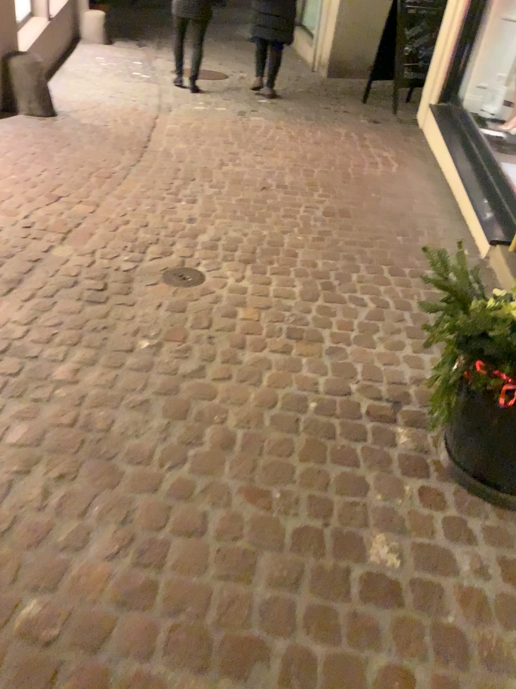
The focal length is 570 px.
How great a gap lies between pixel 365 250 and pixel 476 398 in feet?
5.58

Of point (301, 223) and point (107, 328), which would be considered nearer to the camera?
point (107, 328)

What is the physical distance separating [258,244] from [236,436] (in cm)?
150

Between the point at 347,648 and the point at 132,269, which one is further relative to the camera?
the point at 132,269

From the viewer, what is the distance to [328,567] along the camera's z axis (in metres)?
1.41

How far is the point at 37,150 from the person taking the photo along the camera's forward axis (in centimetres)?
396

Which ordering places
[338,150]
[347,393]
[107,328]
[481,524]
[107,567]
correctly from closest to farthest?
1. [107,567]
2. [481,524]
3. [347,393]
4. [107,328]
5. [338,150]

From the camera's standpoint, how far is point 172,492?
5.11 feet

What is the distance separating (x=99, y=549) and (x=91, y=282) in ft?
4.63

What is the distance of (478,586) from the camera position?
140 cm

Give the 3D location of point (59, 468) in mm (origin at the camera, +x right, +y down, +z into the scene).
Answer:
(-553, 366, 1587)

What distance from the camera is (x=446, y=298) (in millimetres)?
1594

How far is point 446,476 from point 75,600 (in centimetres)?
109

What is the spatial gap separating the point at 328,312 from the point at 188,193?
157 cm

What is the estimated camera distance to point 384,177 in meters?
4.31

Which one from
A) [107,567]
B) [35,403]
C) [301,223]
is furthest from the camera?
[301,223]

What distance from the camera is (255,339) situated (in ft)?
7.41

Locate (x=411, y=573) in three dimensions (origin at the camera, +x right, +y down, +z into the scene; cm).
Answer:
(38, 59, 142)

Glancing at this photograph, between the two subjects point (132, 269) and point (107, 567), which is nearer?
point (107, 567)

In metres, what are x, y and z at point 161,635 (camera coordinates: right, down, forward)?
(-0.21, 0.64, 1.22)

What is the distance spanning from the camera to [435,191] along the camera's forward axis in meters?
4.14

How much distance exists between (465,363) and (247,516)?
28.5 inches

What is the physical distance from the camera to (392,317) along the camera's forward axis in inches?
99.3
